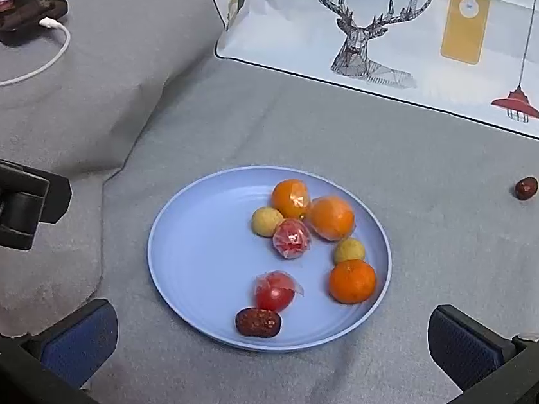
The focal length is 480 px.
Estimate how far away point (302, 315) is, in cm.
36.6
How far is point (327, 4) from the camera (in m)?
0.712
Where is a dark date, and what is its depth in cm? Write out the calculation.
Position in the image: (250, 320)
Endpoints: (235, 320), (281, 324)
Size in pixels = √((281 - 235)² + (324 - 320)²) = 46 px
Physical size ≈ 3.4 cm
Depth = focal length × physical size / size in pixels = 480 × 3.4 / 46 = 35.5 cm
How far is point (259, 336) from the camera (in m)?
0.342
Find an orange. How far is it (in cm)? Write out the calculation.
Position in the image: (354, 280)
Endpoints: (328, 281), (376, 281)
Size in pixels = 376 - 328 = 48 px
Physical size ≈ 3.8 cm
Depth = focal length × physical size / size in pixels = 480 × 3.8 / 48 = 38.0 cm
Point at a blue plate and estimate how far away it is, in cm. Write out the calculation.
Position in the image: (207, 257)
Endpoints: (148, 258), (390, 258)
Size in pixels = 390 - 148 = 242 px
Physical size ≈ 19.8 cm
Depth = focal length × physical size / size in pixels = 480 × 19.8 / 242 = 39.3 cm
